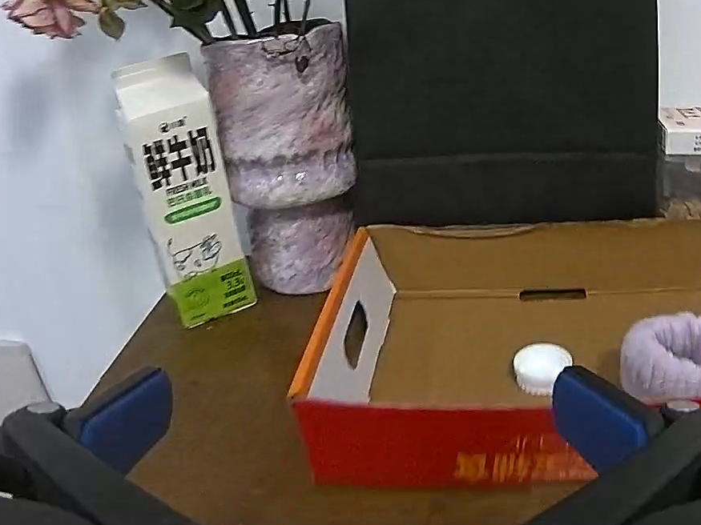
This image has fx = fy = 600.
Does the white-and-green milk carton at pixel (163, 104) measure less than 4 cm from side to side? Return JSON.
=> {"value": false}
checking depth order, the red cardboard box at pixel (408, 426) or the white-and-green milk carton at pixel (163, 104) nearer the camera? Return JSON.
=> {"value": "red cardboard box"}
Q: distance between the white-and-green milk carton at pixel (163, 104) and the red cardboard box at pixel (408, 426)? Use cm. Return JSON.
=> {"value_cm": 31.7}
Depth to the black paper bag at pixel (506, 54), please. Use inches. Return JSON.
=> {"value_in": 17.6}
